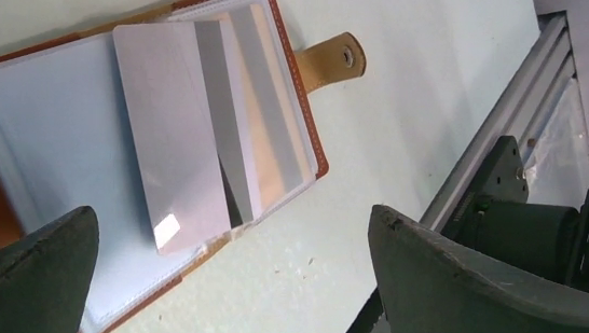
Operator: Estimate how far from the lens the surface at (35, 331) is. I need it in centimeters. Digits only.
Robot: 9.7
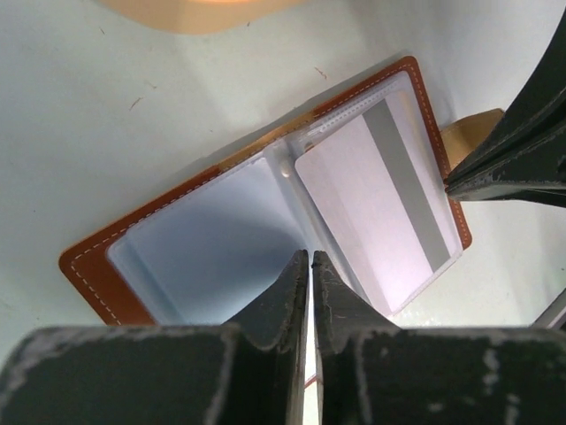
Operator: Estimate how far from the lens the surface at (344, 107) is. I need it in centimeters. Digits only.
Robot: 14.6
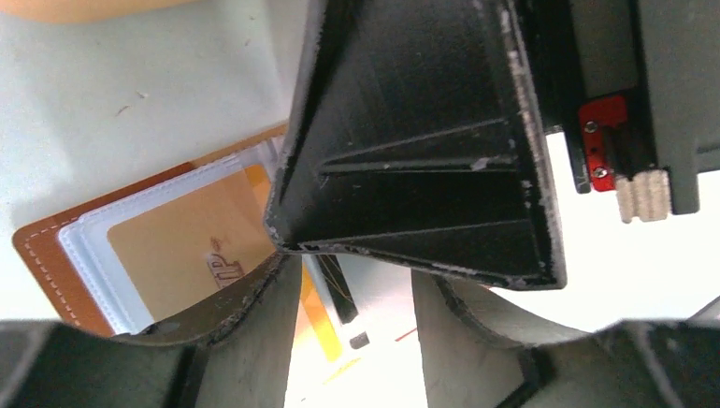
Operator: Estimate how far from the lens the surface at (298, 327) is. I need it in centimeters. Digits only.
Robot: 16.2
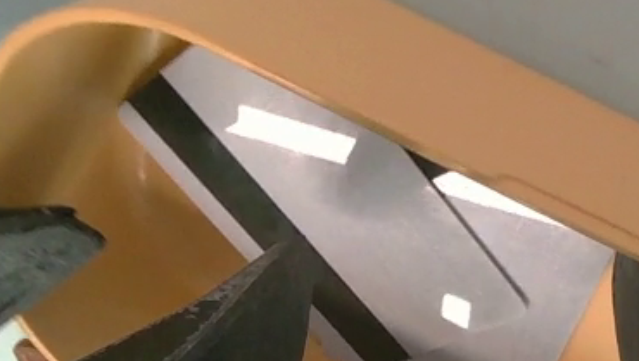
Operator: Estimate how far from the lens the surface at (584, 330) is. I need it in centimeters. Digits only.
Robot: 15.8
